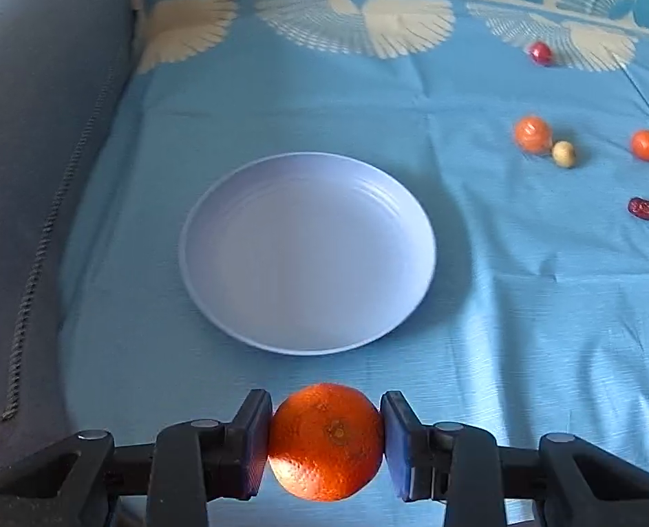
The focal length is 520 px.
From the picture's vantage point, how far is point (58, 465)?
3.23 inches

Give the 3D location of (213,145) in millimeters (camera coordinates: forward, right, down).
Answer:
(491, -110, -117)

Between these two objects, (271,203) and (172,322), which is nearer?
(172,322)

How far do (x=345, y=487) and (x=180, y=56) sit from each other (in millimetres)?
600

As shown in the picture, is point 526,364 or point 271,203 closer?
point 526,364

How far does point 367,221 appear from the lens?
430 millimetres

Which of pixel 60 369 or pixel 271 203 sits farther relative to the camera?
pixel 271 203

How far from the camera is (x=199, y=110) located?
523mm

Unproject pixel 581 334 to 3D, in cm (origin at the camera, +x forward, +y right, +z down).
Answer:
(37.4, 20.7, 5.6)

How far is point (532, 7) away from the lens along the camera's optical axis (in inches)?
26.17

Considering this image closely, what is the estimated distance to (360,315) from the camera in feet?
1.246

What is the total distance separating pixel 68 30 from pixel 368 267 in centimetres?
38.6

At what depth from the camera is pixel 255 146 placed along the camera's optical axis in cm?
49.3

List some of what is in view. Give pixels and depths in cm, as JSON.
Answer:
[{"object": "round orange fruit", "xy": [327, 442], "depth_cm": 12.5}]

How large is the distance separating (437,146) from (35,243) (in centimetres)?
38.4

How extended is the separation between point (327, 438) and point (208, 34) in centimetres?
62.5

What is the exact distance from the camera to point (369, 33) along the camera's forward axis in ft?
2.024

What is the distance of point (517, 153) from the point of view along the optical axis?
496 mm
